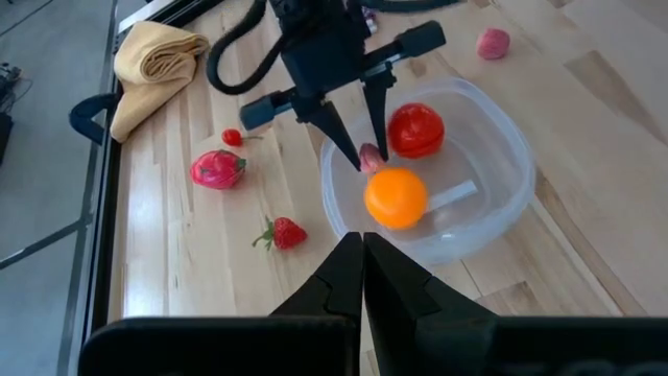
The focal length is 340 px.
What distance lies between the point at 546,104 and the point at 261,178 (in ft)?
1.015

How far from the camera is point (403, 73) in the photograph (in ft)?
1.298

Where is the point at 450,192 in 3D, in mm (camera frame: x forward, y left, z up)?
(313, -105, -2)

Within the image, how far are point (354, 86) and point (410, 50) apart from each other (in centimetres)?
15.7

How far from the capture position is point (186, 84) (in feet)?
1.836

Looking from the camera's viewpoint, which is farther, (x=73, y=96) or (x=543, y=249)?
(x=73, y=96)

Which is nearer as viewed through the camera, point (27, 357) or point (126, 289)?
point (126, 289)

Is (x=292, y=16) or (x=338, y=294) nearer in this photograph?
(x=338, y=294)

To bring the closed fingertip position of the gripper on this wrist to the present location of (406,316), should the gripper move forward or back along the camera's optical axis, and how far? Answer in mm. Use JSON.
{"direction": "back", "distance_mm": 48}

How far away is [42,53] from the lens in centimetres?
343.3

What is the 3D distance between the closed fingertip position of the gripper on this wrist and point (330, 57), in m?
0.184

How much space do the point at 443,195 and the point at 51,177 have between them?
295.7 centimetres

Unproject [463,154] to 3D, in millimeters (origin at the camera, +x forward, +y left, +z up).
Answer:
(324, -122, 35)

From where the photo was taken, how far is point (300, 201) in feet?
1.224

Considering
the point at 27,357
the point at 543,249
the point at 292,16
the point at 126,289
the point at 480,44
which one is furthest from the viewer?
the point at 27,357

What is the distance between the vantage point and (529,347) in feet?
0.118

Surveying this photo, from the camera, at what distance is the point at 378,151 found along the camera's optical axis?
0.320 metres

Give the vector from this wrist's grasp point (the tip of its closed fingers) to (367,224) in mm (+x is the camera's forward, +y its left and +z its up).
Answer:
(220, -20, -13)

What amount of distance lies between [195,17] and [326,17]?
0.544 m

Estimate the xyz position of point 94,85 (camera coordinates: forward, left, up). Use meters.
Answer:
(2.702, 1.956, 0.853)

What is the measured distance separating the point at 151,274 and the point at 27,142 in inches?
131.67

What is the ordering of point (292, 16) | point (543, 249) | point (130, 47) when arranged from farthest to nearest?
point (130, 47) > point (543, 249) > point (292, 16)

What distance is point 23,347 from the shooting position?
5.743ft

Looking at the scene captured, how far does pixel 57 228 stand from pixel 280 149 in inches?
93.29

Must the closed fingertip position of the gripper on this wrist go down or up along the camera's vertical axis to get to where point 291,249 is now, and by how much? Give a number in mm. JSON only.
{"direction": "down", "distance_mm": 41}

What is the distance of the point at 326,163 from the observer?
15.00 inches

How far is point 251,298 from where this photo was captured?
0.343m
